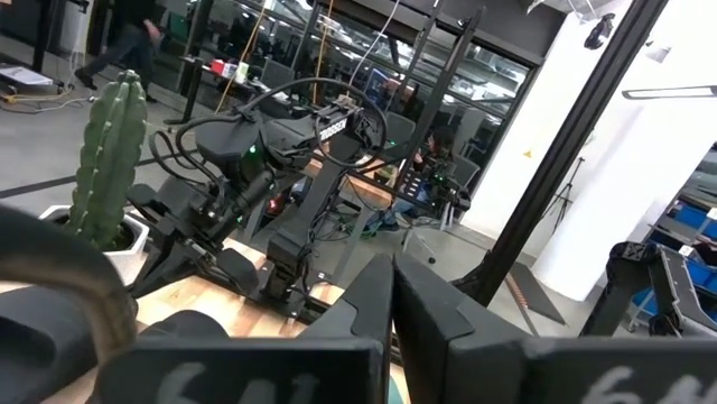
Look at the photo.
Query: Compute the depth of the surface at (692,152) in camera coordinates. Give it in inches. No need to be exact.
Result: 158 in
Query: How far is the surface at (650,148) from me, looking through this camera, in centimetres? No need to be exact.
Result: 417 cm
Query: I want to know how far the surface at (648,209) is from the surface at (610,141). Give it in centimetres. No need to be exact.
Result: 91 cm
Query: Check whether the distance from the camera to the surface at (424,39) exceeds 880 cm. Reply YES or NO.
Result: NO
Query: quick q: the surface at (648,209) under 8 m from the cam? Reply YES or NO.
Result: YES
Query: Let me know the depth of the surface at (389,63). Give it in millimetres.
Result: 4471 mm
